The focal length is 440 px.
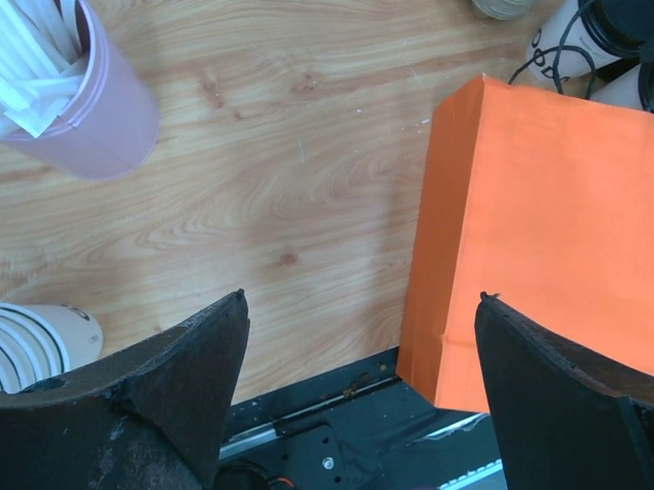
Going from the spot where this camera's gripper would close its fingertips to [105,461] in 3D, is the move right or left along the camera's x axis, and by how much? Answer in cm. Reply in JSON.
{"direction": "left", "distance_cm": 4.5}

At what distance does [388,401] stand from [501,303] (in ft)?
1.111

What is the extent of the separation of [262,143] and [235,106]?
4.1cm

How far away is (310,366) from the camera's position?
42.6 centimetres

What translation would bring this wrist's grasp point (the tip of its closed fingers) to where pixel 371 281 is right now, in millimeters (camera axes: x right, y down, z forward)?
(33, 17, 288)

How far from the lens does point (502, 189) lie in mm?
332

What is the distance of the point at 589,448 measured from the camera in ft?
0.233

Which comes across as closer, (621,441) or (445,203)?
(621,441)

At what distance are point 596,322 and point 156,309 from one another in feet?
1.234

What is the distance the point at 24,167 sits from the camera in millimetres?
396

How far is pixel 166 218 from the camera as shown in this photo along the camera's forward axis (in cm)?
41.1

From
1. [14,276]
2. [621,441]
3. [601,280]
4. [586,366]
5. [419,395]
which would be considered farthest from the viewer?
[419,395]

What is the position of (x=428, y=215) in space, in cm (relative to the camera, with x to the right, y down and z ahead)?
(9.7, -2.8, 41.3)

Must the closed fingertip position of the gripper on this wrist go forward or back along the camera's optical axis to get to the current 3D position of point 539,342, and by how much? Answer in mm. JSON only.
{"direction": "back", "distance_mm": 52}

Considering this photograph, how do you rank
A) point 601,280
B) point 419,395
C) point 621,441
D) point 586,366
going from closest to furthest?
point 621,441 → point 586,366 → point 601,280 → point 419,395

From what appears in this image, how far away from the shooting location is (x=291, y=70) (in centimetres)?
43.1

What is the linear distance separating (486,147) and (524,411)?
0.901 feet

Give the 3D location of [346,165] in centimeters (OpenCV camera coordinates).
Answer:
(2.0, -7.8, 43.7)

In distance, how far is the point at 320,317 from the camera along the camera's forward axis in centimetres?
42.9

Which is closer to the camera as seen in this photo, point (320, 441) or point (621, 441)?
point (621, 441)

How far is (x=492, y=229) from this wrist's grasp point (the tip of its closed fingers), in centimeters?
21.9

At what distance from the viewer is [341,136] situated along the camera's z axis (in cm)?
43.7

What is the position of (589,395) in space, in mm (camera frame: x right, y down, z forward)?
(45, 26, 71)

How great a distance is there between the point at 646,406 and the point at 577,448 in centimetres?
2.2

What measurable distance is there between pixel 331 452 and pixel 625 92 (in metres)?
0.438

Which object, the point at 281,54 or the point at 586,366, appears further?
the point at 281,54

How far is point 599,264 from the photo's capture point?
0.334 meters
